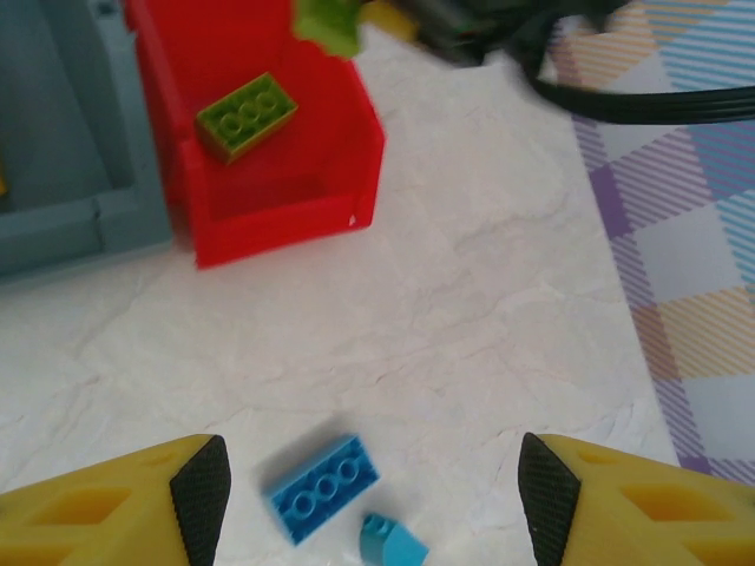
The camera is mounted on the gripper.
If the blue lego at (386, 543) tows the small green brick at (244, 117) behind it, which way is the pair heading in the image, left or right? right
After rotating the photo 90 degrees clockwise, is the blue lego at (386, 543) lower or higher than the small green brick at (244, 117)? lower
